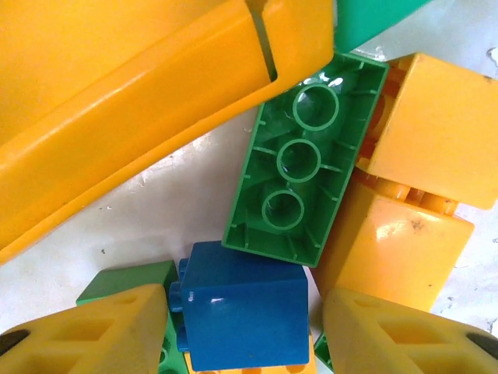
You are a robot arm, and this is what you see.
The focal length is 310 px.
(1) If the photo were a map with north at the top, would the blue brick at (242, 305) be north of the green brick at (307, 160)?
Solution: no
(2) Tearing strips off a print of this image starting at its top, which of the blue brick at (242, 305) or the green brick at (307, 160) is torn away first?
Solution: the green brick
